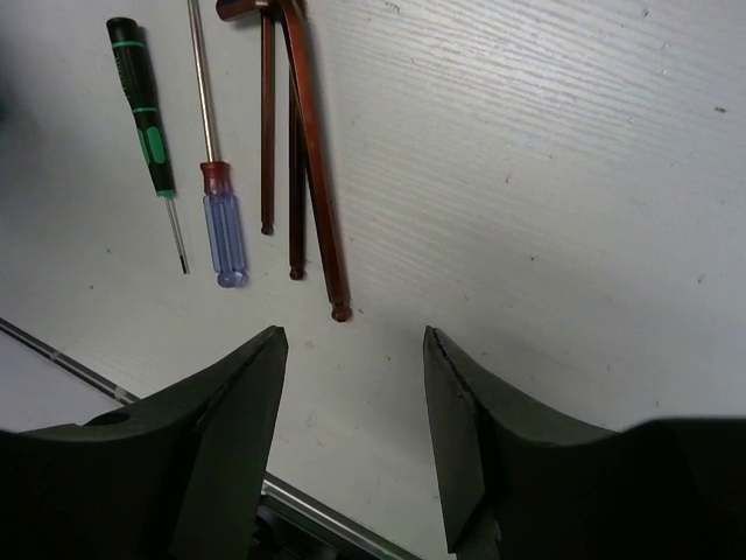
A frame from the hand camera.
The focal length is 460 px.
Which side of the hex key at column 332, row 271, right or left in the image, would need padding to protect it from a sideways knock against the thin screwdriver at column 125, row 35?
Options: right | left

left

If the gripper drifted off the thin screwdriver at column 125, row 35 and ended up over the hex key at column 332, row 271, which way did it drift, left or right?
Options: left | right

right

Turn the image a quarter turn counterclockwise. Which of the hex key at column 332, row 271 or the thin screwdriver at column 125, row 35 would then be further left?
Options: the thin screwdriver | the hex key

the thin screwdriver

